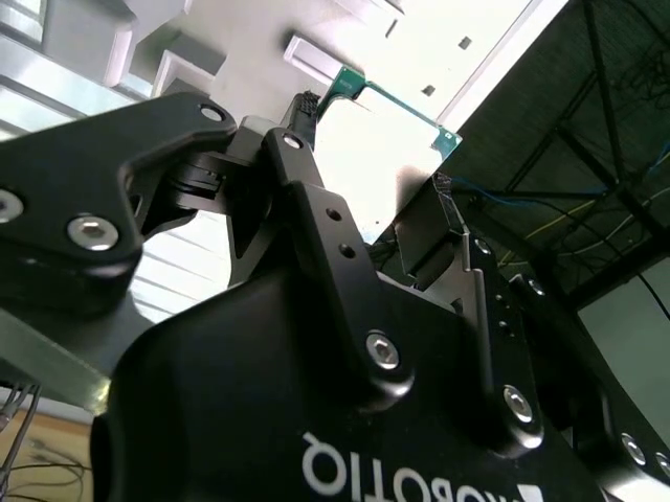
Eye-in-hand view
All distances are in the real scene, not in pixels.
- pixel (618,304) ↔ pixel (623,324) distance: 5.9 centimeters
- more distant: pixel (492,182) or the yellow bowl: no yellow bowl in this image
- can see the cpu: yes
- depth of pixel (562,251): 151.8 centimeters
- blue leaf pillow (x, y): not visible
